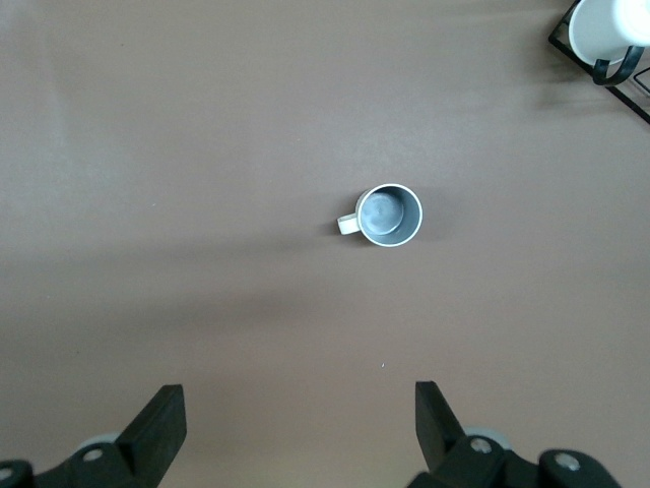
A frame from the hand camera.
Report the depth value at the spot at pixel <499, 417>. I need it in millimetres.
658 mm
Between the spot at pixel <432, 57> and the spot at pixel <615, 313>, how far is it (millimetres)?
500 mm
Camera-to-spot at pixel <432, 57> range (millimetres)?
569 mm
